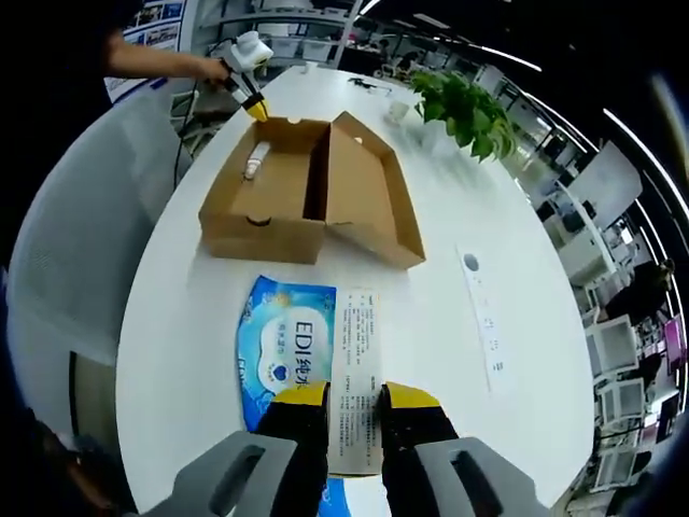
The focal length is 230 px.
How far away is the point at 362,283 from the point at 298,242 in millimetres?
109

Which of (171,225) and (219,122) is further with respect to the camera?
(219,122)

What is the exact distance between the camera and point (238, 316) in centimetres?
25.3

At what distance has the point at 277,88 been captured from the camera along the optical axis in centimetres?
65.7

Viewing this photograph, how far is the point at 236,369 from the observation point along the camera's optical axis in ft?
0.730

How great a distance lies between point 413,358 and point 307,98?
2.913 feet

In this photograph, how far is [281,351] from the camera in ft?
0.718

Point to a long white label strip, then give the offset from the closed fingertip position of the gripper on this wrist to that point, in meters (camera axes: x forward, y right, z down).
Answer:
[355, 366], offset (-0.015, -0.011, -0.009)

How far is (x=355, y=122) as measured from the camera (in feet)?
1.279

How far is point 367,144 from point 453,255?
297mm

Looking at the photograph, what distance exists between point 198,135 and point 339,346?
228.6cm

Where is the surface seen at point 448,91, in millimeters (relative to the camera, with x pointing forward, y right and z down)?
(424, 251, -501)

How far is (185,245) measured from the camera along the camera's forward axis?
273mm

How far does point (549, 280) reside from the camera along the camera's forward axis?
518 millimetres

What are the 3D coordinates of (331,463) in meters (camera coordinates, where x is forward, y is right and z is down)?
(0.082, -0.012, 0.090)

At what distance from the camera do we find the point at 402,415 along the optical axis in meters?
0.075

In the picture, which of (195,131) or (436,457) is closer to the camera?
(436,457)

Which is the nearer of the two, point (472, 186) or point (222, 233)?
point (222, 233)

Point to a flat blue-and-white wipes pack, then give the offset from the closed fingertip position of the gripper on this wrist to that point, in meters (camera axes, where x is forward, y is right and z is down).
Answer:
[289,345], offset (0.097, -0.081, 0.016)
